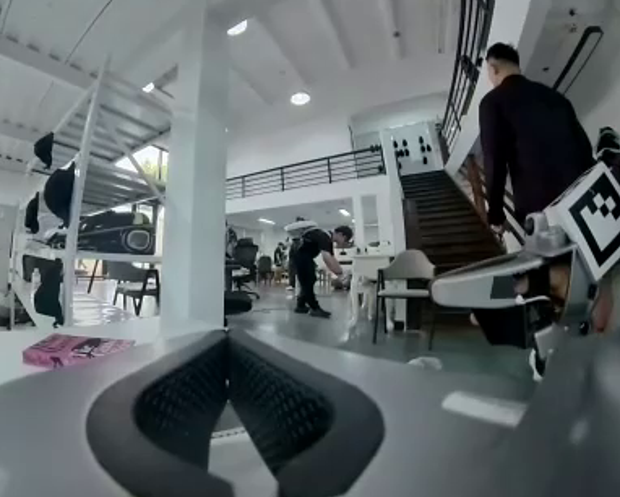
<question>Report the point-to-point distance between point x=129, y=294 and point x=426, y=226. (in m) No need to be exact. Reply in plain English.</question>
<answer>Around 4.9 metres, point to point.</answer>
<question>Ranking point x=413, y=150 and point x=426, y=226 by distance from the camera, which comes out farther? Reply in plain English.</question>
<answer>Point x=413, y=150, by depth.</answer>
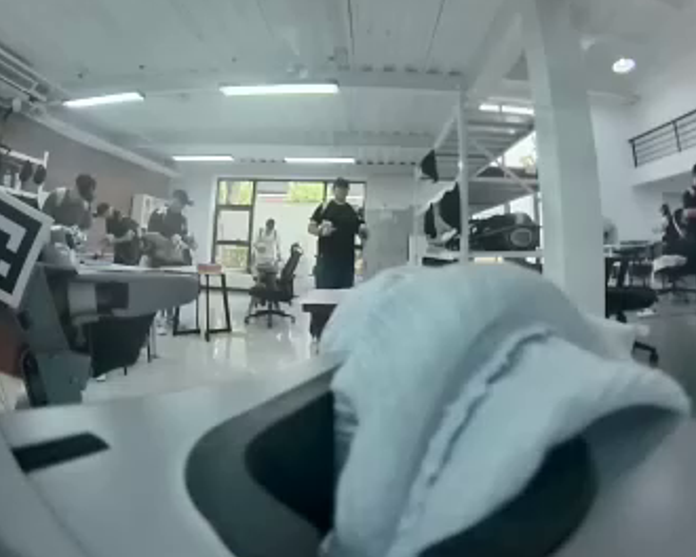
<question>Report the point-to-point distance between point x=203, y=41 and point x=298, y=131. (in m) No need to be exact. Reply in plain English.</question>
<answer>Around 2.2 metres, point to point.</answer>
<question>Ranking point x=163, y=190 and point x=448, y=216 by distance from the camera, which comes out farther? Reply in plain English.</question>
<answer>Point x=163, y=190, by depth.</answer>
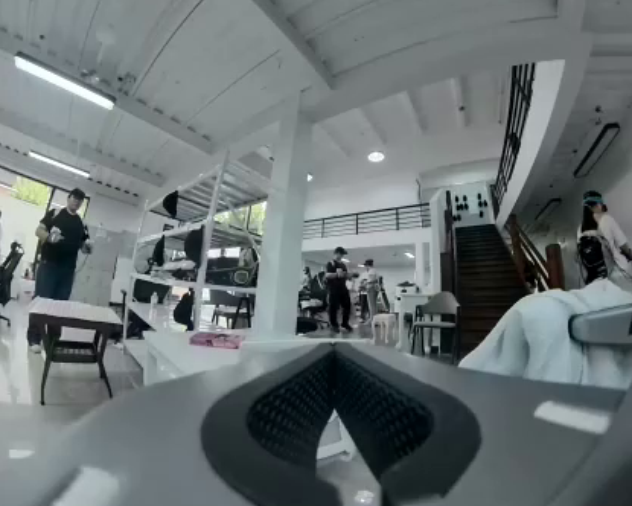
<question>Report the point-to-point distance between point x=207, y=96 and point x=229, y=107. (in m) No need to be exact. Reply in plain English.</question>
<answer>Around 0.3 metres, point to point.</answer>
<question>Ranking point x=512, y=297 and point x=206, y=104 by distance from the camera, which comes out farther? Reply in plain English.</question>
<answer>Point x=512, y=297, by depth.</answer>
